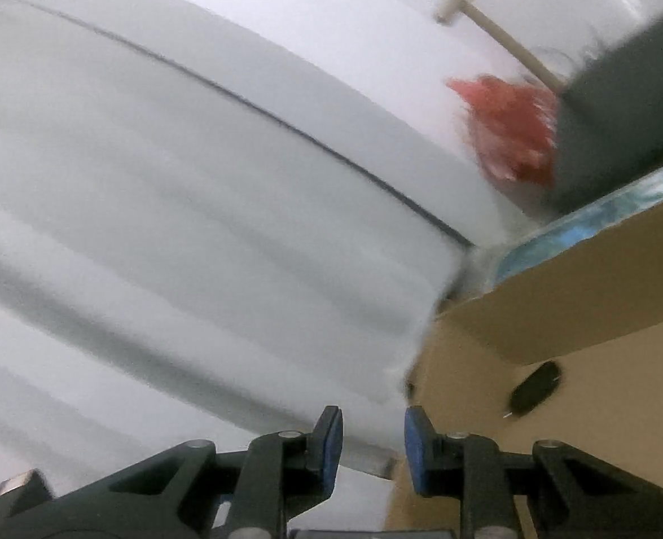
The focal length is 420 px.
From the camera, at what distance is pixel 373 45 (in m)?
1.171

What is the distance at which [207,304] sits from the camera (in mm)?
1132

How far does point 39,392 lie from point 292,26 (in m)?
1.163

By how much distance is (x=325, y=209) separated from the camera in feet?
4.363

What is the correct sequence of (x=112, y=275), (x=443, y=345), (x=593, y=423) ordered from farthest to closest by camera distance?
(x=112, y=275) > (x=443, y=345) > (x=593, y=423)

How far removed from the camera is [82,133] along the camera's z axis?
1.079 m

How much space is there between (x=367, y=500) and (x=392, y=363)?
1.481 ft

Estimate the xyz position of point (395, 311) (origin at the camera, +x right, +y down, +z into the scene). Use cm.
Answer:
(20.7, 13.4, 134.8)

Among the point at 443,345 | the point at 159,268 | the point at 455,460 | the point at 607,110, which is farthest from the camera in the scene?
the point at 159,268

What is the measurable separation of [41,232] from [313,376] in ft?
2.667

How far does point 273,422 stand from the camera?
3.487ft

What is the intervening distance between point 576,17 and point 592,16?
2.30 inches

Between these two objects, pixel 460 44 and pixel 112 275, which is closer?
pixel 112 275

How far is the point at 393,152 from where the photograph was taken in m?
1.252

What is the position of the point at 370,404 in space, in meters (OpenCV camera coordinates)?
(0.104, 0.370, 1.120)

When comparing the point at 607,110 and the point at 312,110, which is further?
the point at 312,110

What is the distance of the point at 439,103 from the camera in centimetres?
120.8

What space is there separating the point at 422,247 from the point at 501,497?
4.617 feet

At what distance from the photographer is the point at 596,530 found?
47mm

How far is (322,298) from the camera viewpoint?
1.275m

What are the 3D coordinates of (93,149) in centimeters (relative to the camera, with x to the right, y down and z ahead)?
(-71.5, -37.3, 108.8)

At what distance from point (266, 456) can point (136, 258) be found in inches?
44.53

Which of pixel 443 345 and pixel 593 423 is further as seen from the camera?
pixel 443 345
